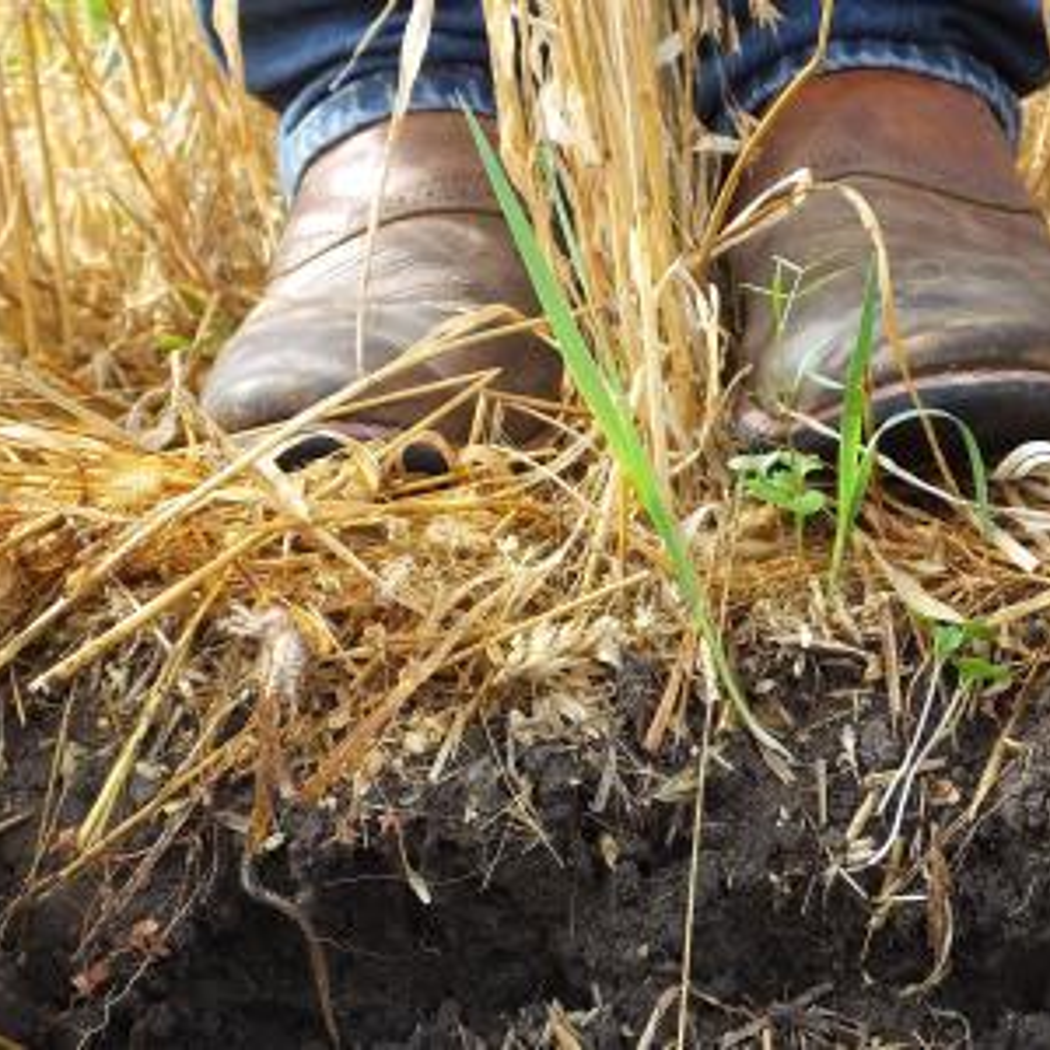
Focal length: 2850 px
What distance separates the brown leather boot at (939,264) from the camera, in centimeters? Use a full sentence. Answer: The depth of the brown leather boot at (939,264) is 87 cm.
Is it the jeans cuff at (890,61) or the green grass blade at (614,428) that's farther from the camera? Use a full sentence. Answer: Comparing the green grass blade at (614,428) and the jeans cuff at (890,61), the more distant object is the jeans cuff.
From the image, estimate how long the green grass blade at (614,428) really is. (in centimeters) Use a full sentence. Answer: Lengthwise, the green grass blade at (614,428) comes in at around 19 cm.
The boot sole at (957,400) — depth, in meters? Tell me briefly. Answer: The boot sole at (957,400) sits 0.84 m from the camera.
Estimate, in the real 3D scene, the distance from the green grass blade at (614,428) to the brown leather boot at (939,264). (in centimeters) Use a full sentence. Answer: The actual distance between the green grass blade at (614,428) and the brown leather boot at (939,264) is close to 15 cm.
